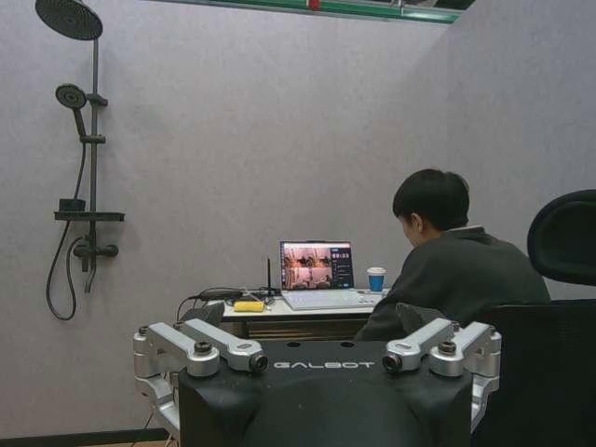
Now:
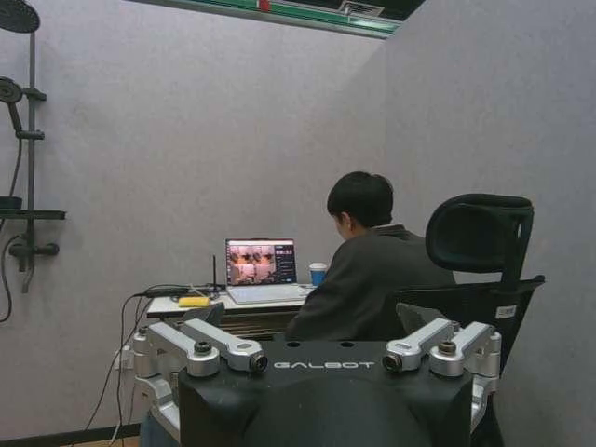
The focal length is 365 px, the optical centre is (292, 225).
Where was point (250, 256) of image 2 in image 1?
[306, 260]
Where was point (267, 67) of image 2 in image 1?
[322, 63]
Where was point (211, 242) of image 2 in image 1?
[266, 245]
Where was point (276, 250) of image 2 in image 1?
[332, 253]
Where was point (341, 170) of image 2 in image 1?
[401, 169]
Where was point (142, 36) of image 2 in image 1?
[196, 38]
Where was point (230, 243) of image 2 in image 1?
[285, 246]
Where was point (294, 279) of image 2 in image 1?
[351, 284]
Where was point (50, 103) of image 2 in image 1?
[111, 108]
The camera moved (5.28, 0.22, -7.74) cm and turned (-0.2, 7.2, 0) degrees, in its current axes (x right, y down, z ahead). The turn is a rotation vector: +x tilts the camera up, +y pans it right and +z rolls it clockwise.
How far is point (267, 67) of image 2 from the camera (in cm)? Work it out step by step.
In image 1: (322, 63)
Lens distortion: small
Corrected for the turn = (322, 63) rotated by (0.2, -7.2, 0) degrees = (276, 62)
Parallax in x = 276 - 267 = 9 px, too small to triangulate
Depth by eye ≈ 199.4 cm
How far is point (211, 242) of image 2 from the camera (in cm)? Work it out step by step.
In image 1: (266, 245)
Lens distortion: small
Corrected for the turn = (266, 245) rotated by (0.2, -7.2, 0) degrees = (219, 244)
Parallax in x = 219 - 211 = 8 px, too small to triangulate
Depth by eye ≈ 192.1 cm
